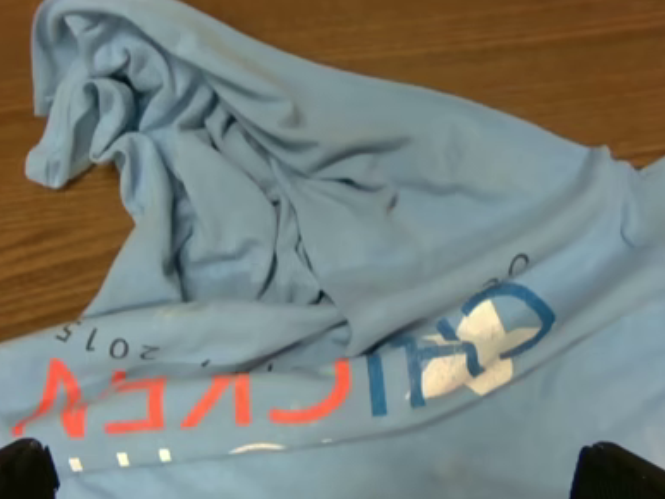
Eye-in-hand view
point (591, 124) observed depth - 35.1cm
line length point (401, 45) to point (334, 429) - 25.0cm
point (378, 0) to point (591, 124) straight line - 16.4cm
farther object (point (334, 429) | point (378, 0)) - Point (378, 0)
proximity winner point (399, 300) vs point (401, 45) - Point (399, 300)
